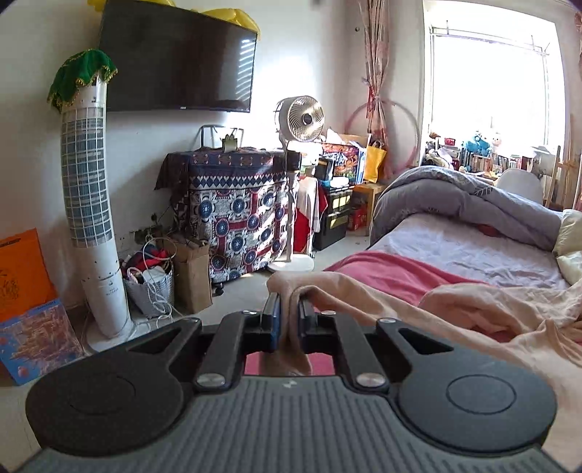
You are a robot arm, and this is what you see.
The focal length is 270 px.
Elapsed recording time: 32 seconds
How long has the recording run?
The recording has run for 32 seconds.
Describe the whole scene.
A lived-in bedroom has a bed with rumpled clothes and bedding spread across it. A television hangs on the pale wall near some fans and a piece of furniture draped with dark patterned cloth. Daylight comes through a window at the back, and black gripper fingers show in the foreground.
i need the depth for the point seen at (304,120)
(Unit: inches)
50.5 in
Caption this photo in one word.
Bedroom
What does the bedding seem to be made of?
Soft woven fabric
